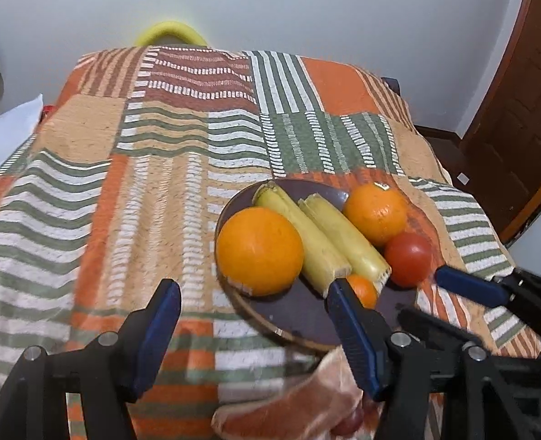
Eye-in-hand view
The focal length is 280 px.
Relative to the camera, the point at x=433, y=361 sits at a depth of 66 millimetres.
The range from the camera to the point at x=101, y=36 is 834 millimetres.
As for the point at x=135, y=53 and the point at x=282, y=69, the farther away is the point at x=282, y=69.
The point at x=262, y=71 sits 466 millimetres from the camera.
Along the camera's viewing axis, the point at x=454, y=50 is 1249 millimetres out.
The point at x=259, y=55 sits 498 millimetres from the camera.
